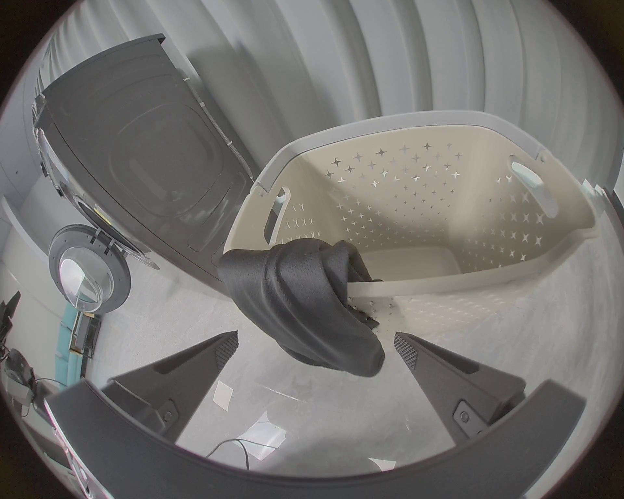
> please estimate depth for pixel (315, 280)
96 mm
> Is the black garment near (305, 299) nearer to the point the photo was taken from than the basket near (455, 189)?
Yes
> Work out how far pixel (217, 284) is from the camera's viewpoint.
438 mm
> What's the depth of pixel (318, 386) in this frame?
333 mm
> Which is closer to the camera if you compare pixel (272, 100) and pixel (291, 299)?
Pixel (291, 299)
> Tell me the distance from the viewpoint to pixel (188, 339).
551 mm
> How far is pixel (280, 285) from where the picture was taken?
101 mm
